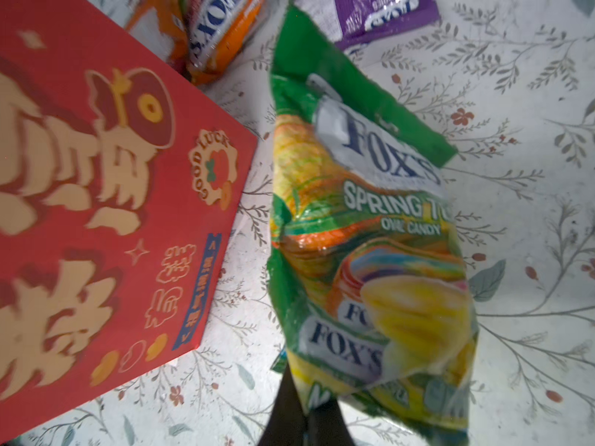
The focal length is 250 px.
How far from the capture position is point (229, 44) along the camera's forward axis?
0.852ft

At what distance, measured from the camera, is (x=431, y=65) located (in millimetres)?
206

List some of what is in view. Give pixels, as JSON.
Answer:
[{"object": "green-yellow packet", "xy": [369, 251]}]

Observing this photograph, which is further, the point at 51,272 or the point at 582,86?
the point at 582,86

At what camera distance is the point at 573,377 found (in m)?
0.151

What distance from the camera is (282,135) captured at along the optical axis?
88 mm

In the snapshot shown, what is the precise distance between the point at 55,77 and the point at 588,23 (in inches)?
12.73

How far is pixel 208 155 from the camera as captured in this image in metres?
0.194

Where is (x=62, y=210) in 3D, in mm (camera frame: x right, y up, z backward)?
(-103, 5, -114)

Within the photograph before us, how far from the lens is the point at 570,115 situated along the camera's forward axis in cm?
16.6

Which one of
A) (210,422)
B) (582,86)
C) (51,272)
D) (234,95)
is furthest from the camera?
(234,95)

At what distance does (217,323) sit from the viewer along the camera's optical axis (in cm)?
25.2

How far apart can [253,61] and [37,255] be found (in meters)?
0.256

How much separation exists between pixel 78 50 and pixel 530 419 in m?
0.313

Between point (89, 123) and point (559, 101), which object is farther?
point (559, 101)

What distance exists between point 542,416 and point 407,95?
23.2 centimetres

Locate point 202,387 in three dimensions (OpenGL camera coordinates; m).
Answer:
(-0.092, -0.149, -0.250)

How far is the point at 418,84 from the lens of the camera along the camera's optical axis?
0.208 metres
